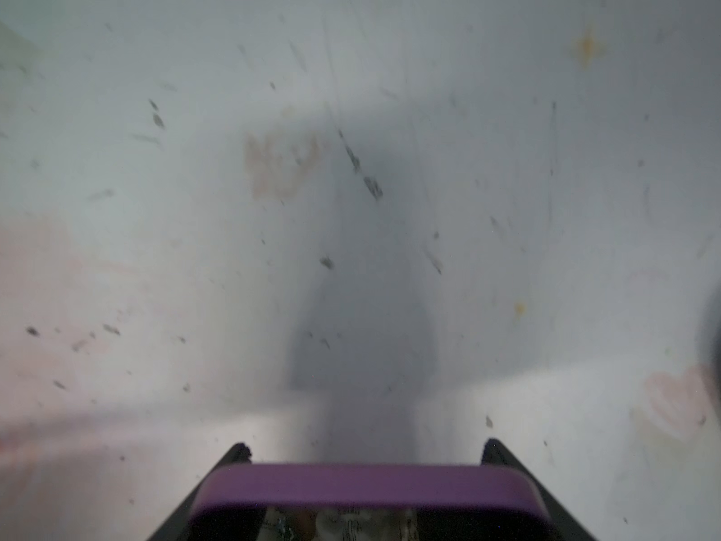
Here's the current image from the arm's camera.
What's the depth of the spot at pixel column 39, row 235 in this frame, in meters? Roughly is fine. 0.11
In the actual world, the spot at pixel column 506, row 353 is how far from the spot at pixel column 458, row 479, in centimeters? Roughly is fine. 8
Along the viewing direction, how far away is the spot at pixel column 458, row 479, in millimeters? 60
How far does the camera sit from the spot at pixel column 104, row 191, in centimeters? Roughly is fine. 11
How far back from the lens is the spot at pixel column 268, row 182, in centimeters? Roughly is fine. 11
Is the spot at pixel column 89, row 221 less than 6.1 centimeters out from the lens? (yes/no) No.
